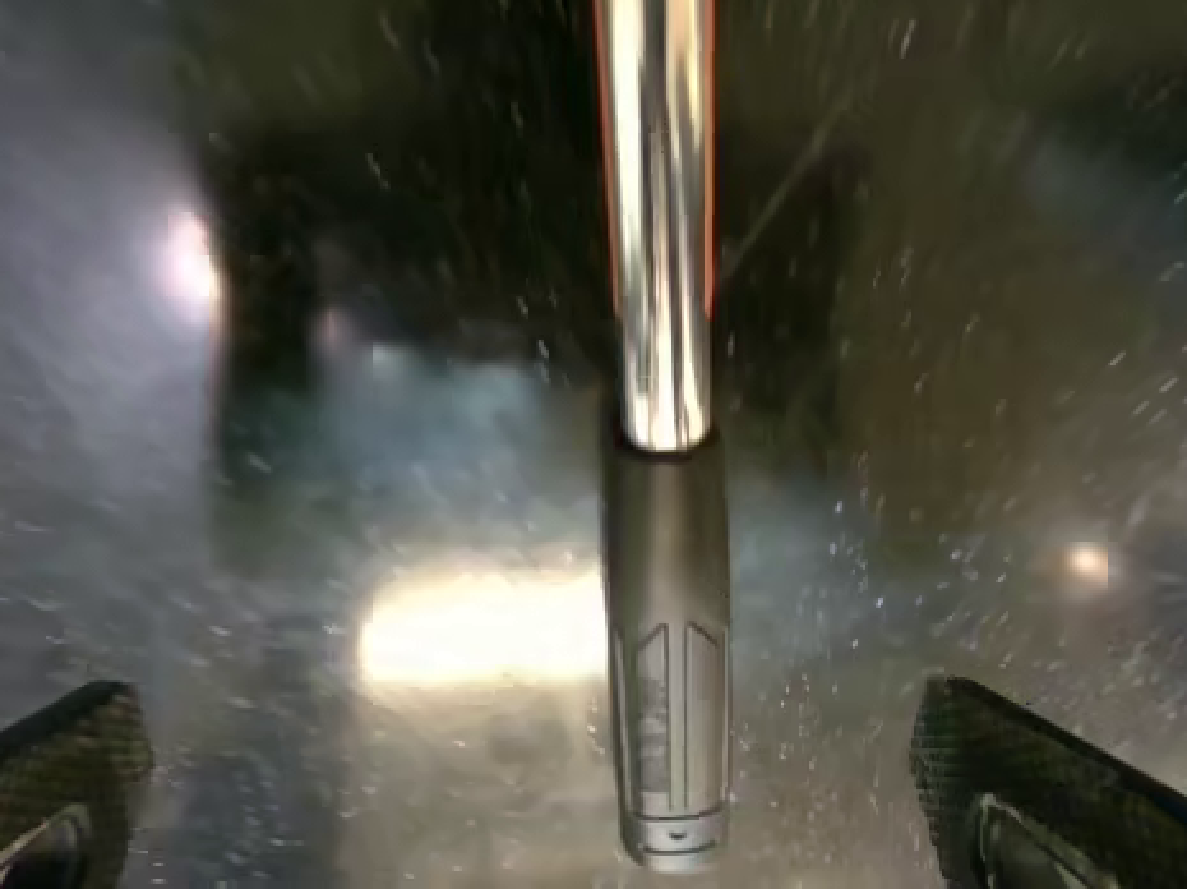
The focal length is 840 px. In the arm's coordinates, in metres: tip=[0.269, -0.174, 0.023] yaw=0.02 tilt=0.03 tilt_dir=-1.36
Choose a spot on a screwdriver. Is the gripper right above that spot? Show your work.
Screwdriver: pixel (662, 639)
Going straight down, the gripper lands at: (534, 588)
Offset right in the image ≈ 0.016 m
Offset up in the image ≈ 0.002 m
Image right, in the arm's axes = (cos(yaw), sin(yaw)) = (cos(0.02), sin(0.02)) = (1.000, 0.020)
Image up, in the arm's axes = (-sin(yaw), cos(yaw)) = (-0.020, 1.000)
Move = offset right × image right + offset up × image up = 0.016 × (1.000, 0.020) + 0.002 × (-0.020, 1.000) = (0.016, 0.002) m
Goal = tip + move = (0.269, -0.174) + (0.016, 0.002) = (0.285, -0.172) m
Distance to move = √(0.016² + 0.002²) = 0.016 m
Lined up (within 0.02 m)? 0.016 < 0.02, so yes
